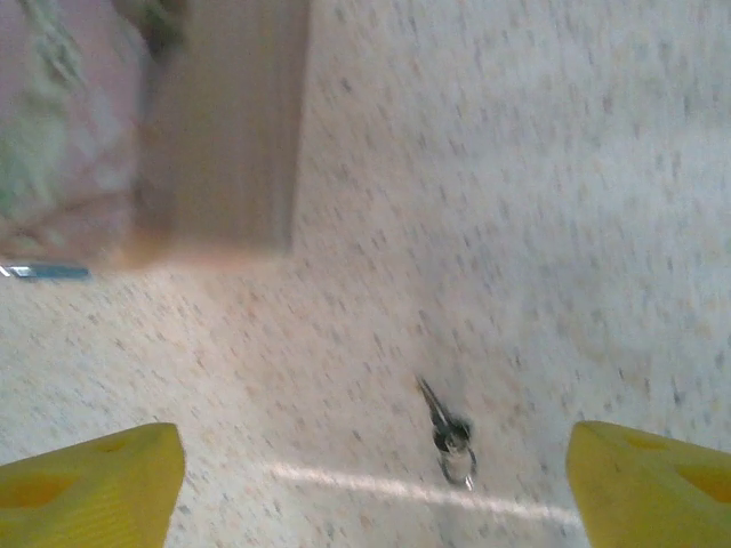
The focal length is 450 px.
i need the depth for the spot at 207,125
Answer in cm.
13.8 centimeters
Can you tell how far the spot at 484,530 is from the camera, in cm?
16.3 centimeters
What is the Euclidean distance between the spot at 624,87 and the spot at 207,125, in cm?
13.7 centimeters
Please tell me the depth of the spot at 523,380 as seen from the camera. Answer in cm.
15.9 centimeters
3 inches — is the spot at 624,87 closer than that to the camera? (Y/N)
N
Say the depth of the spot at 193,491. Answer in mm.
213 millimeters
